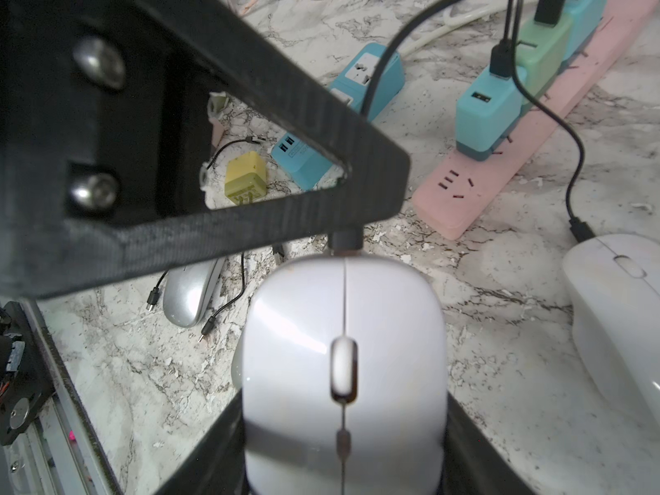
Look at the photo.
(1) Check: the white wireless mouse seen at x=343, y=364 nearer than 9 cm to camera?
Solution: Yes.
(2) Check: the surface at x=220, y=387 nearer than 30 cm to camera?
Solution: Yes.
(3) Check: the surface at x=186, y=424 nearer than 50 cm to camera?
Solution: Yes.
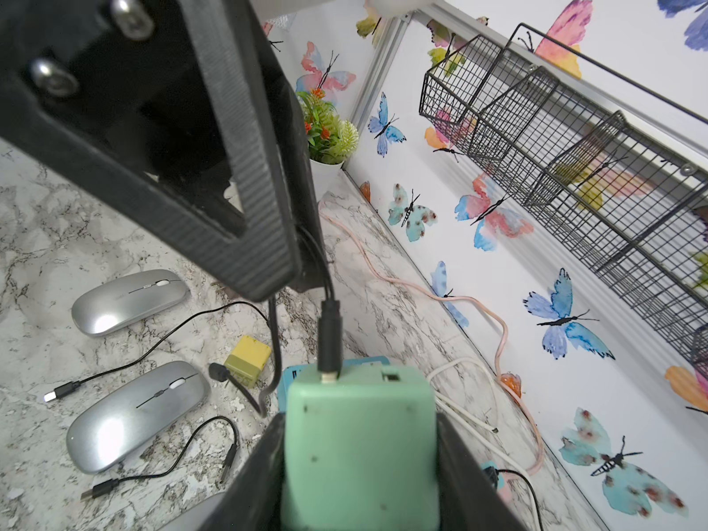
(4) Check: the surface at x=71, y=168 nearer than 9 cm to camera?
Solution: Yes.
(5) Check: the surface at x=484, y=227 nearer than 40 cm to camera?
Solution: No.
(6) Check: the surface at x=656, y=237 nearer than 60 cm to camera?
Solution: Yes.
